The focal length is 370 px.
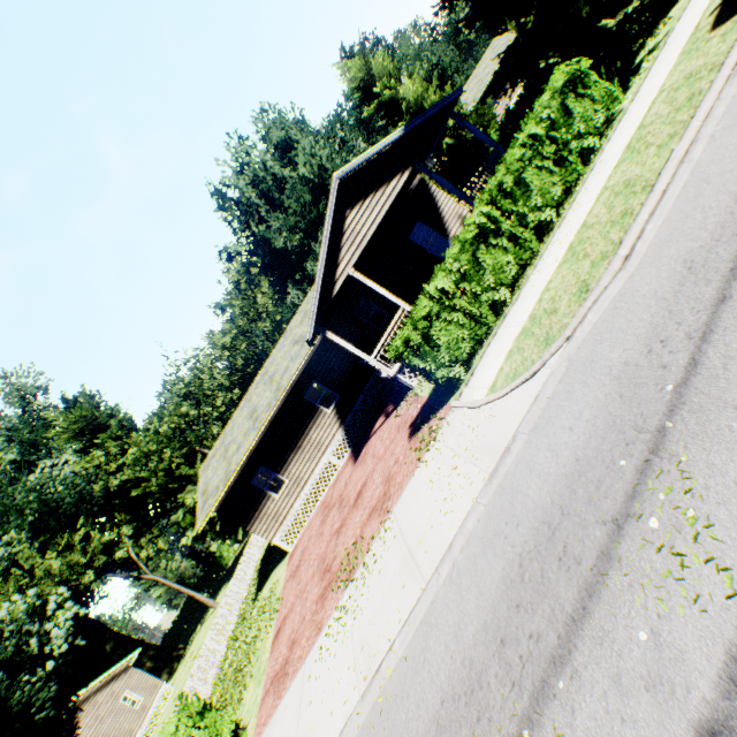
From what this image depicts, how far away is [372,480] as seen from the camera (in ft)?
41.1

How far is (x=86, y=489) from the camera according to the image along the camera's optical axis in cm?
3706

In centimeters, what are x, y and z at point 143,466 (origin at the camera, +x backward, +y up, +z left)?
(-3834, -1024, 2343)

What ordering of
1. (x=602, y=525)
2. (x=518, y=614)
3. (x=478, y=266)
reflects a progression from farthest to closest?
(x=478, y=266)
(x=518, y=614)
(x=602, y=525)

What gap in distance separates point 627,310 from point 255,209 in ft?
203

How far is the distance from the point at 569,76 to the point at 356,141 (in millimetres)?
49368

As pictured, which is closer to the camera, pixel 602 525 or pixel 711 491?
pixel 711 491

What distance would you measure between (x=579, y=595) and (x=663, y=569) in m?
0.87

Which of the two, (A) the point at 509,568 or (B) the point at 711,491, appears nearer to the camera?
(B) the point at 711,491

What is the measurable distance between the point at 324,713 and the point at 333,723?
21.4 inches

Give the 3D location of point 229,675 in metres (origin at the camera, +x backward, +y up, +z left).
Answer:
(-15.86, -13.21, 5.97)

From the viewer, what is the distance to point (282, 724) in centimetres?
819

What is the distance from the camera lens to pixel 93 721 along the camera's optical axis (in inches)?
1077

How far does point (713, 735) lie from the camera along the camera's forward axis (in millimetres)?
2357

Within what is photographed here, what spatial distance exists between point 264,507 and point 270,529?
1153 millimetres

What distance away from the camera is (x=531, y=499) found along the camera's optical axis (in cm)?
503

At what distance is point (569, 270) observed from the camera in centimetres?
762

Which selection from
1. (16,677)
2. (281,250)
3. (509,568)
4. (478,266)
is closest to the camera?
(509,568)

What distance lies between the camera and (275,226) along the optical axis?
172 ft

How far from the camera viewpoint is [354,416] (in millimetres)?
19203

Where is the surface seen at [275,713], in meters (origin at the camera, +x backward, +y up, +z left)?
(-9.01, -8.43, 2.27)

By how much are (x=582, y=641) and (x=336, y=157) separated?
5362 cm

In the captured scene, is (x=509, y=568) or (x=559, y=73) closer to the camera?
(x=509, y=568)
